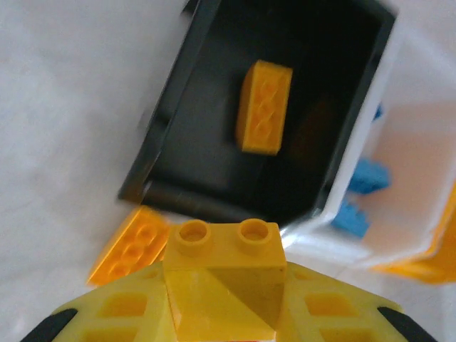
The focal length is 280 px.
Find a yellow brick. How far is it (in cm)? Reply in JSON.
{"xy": [225, 268], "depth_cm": 7.2}
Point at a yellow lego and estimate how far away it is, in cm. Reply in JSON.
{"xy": [265, 92], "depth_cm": 21.4}
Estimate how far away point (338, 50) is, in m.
0.21
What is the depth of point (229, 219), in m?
0.20
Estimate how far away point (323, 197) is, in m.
0.18
